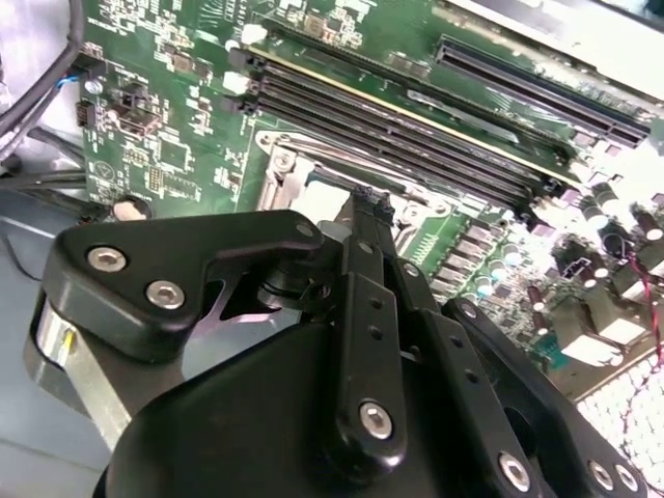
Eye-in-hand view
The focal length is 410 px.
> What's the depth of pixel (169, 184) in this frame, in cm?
23.0 centimeters
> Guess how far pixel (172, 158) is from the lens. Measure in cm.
21.9 centimeters
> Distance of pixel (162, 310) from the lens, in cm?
6.8 centimeters
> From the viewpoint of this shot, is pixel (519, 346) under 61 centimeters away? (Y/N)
Y
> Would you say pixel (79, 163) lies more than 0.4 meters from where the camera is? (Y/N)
N
